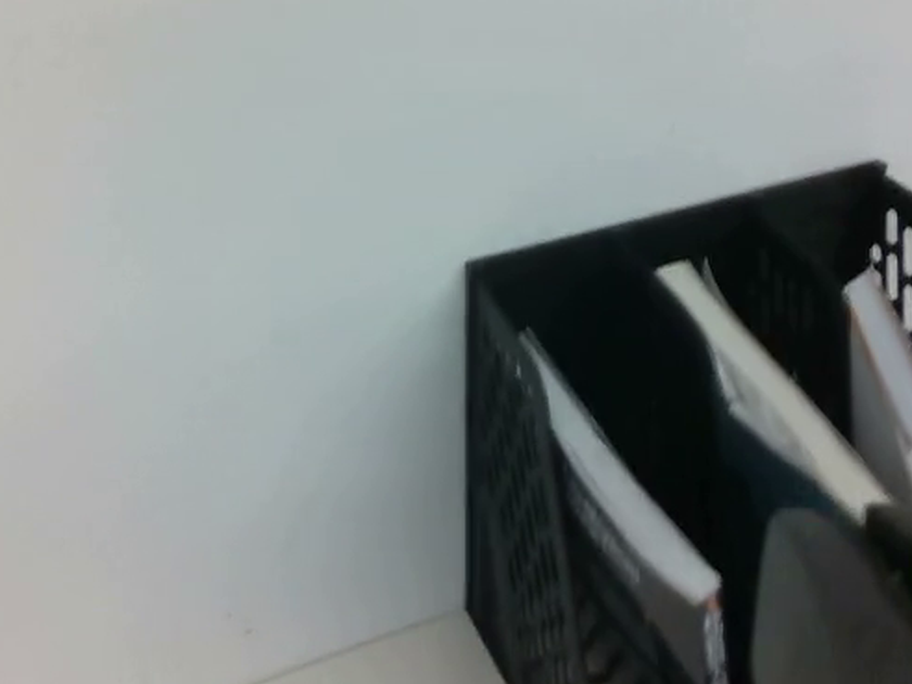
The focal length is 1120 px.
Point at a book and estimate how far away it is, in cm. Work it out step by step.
Pixel: (766, 401)
Opposite edges: (736, 417), (785, 375)
Apparent size = √((785 − 736)² + (417 − 375)²) = 65 px
Real size ≈ 2.9 cm
Depth = focal length × real size / apparent size = 1120 × 2.9 / 65 = 50.0 cm
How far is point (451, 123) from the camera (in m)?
0.540
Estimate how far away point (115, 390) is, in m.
0.547
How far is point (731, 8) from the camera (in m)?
0.562
